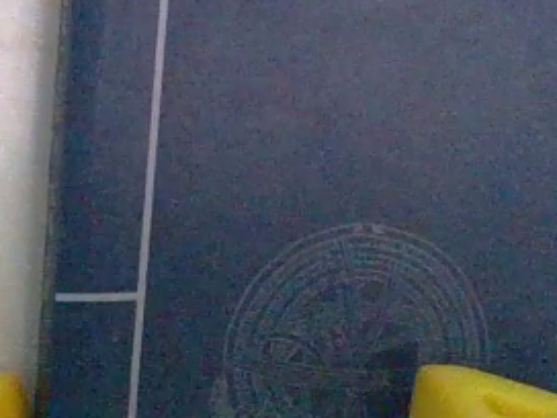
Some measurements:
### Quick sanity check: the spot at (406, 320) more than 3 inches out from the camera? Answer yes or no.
yes

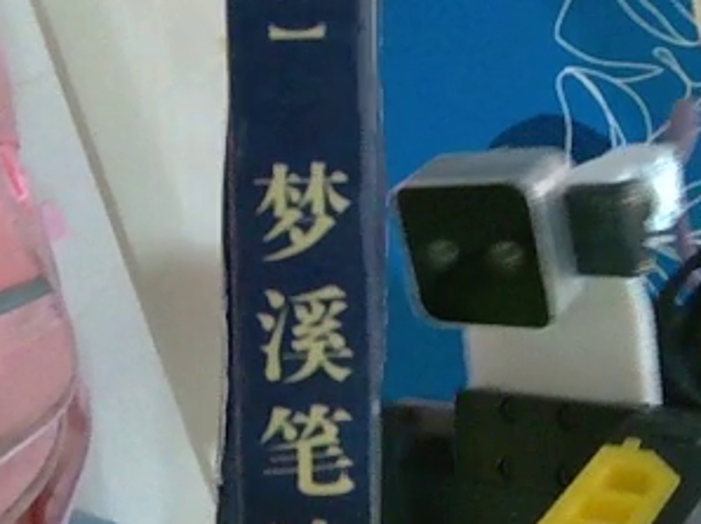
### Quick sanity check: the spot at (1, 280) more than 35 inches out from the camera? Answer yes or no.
no

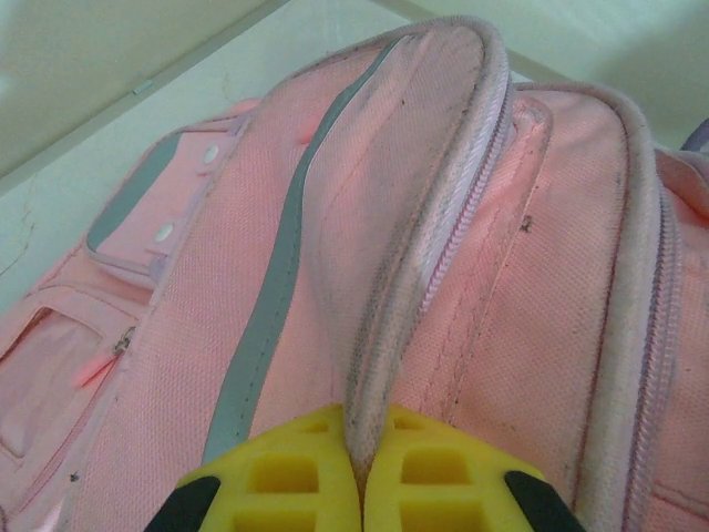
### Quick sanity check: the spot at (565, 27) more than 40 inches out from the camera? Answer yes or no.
no

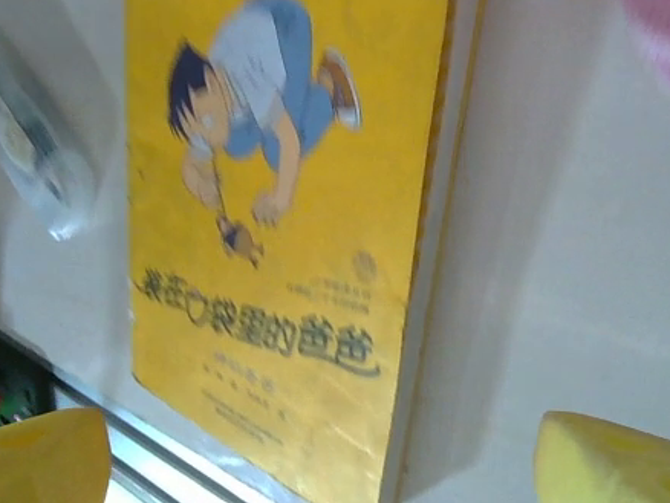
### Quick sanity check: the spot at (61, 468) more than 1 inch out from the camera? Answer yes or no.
yes

